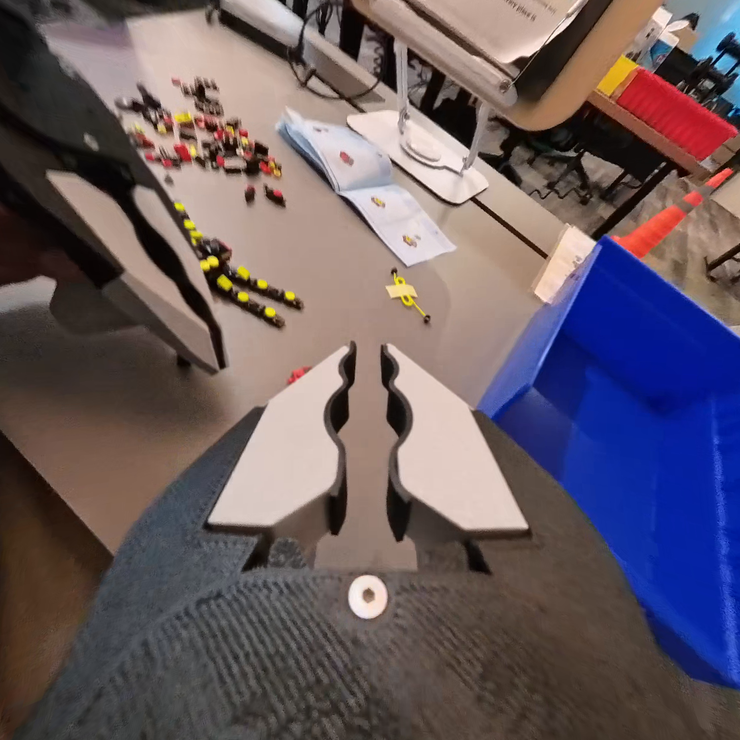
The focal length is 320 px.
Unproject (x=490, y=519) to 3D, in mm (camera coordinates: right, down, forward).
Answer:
(24, 30, 64)

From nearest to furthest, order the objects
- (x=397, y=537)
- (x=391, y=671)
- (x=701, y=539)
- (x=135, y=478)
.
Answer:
(x=391, y=671) → (x=135, y=478) → (x=397, y=537) → (x=701, y=539)

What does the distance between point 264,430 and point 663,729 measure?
84mm

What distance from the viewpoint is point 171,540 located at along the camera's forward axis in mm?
61

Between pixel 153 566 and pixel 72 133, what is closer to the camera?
pixel 153 566

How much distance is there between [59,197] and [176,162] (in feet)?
0.820

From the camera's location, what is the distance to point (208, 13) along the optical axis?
511mm

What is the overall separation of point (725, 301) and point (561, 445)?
4137 millimetres

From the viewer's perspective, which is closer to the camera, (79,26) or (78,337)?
(78,337)

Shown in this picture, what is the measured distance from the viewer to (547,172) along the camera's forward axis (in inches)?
120.29

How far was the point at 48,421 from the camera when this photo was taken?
17.5 cm

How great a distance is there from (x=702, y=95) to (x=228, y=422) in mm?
2293

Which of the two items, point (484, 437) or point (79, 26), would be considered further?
point (79, 26)

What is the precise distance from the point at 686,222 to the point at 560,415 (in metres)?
5.543

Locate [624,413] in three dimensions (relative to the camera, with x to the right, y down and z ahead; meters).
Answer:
(0.285, 0.050, 0.358)

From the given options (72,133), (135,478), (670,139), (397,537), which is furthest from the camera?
(670,139)

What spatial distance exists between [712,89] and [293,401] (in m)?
2.276

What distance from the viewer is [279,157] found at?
0.390 metres

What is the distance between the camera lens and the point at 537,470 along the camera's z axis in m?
0.075

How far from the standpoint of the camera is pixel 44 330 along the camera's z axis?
0.199m

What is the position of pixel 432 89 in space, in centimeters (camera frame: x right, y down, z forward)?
(35.0, -155.3, 181.2)

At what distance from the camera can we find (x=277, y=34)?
0.541 meters

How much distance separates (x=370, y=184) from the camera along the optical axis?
0.426 m
